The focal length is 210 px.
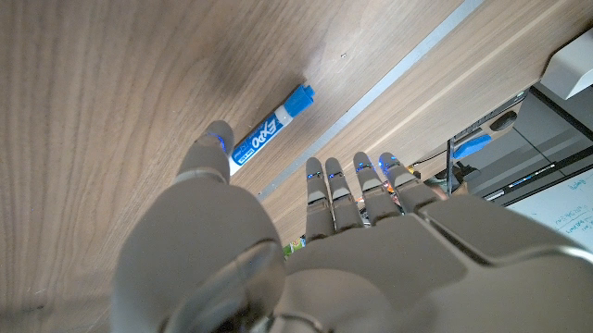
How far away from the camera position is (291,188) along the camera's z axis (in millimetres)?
295

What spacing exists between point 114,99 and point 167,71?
38mm

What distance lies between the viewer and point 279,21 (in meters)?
0.13

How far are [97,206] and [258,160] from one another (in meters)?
0.16

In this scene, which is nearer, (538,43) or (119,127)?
(119,127)

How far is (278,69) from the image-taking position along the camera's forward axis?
0.504ft

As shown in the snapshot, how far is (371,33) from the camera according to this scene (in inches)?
6.16

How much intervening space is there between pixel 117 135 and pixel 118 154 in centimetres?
1.8

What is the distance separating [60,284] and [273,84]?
0.39m

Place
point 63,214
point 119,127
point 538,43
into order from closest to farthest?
point 119,127, point 63,214, point 538,43

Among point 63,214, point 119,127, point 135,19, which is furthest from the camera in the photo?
point 63,214

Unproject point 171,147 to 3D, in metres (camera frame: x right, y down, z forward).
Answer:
(-0.107, -0.023, 0.174)

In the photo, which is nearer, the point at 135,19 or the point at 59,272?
the point at 135,19

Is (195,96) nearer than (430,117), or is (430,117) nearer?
(195,96)

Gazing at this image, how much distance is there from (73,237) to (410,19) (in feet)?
1.22

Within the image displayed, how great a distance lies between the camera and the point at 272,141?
8.28 inches

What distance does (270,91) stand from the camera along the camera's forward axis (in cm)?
16.5

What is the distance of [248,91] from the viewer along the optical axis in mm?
159

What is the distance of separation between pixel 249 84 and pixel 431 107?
23.2cm

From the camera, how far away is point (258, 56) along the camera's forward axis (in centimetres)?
14.1

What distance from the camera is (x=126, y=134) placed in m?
0.15

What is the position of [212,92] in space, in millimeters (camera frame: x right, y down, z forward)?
(-62, -57, 149)

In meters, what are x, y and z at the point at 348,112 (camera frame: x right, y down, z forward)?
(0.054, -0.062, 0.215)
